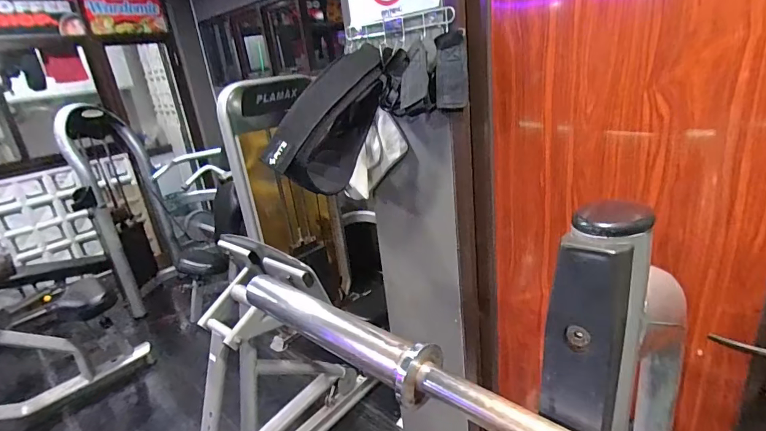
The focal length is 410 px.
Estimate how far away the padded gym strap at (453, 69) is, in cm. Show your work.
Edges: (451, 30), (452, 109)
Physical size ~ 17.1 cm
Size in pixels = sqrt((452 - 451)**2 + (109 - 30)**2) = 79 px
Depth = focal length * physical size / size in pixels = 410 * 17.1 / 79 = 88.7 cm
